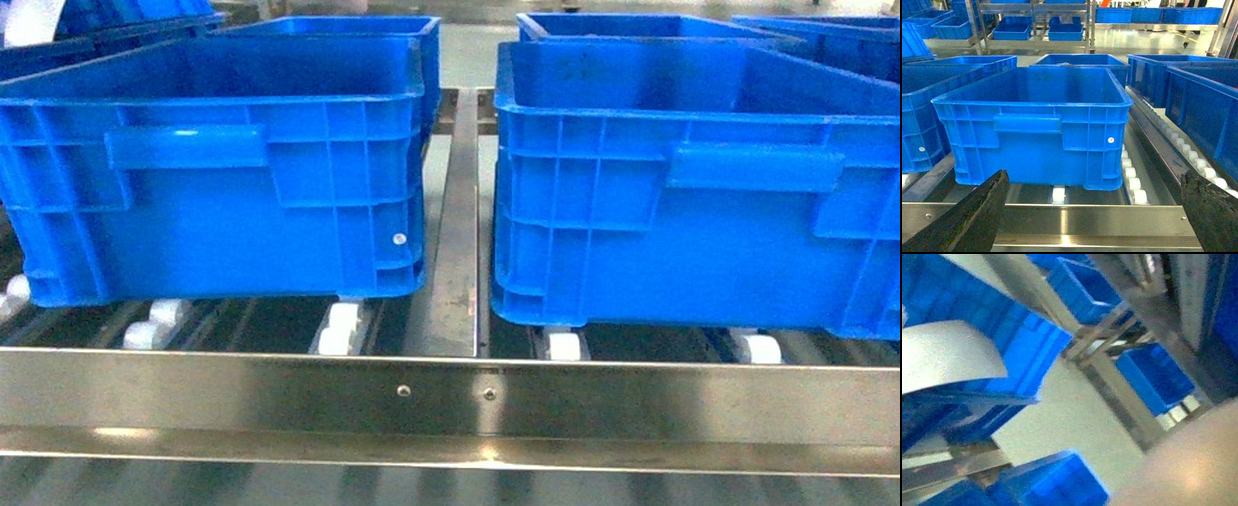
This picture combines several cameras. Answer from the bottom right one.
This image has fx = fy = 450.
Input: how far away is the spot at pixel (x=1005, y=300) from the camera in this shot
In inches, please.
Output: 27.7 in from the camera.
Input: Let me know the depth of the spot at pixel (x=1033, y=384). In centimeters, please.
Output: Estimated at 84.0 cm.
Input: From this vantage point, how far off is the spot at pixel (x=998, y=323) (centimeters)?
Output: Somewhere near 71.7 cm.
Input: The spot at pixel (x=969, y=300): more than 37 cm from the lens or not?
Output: Yes
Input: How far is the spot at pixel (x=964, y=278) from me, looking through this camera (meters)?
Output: The spot at pixel (x=964, y=278) sits about 0.690 m away.
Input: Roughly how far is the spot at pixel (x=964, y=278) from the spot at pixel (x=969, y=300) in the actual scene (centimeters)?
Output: It comes to 3.1 cm.
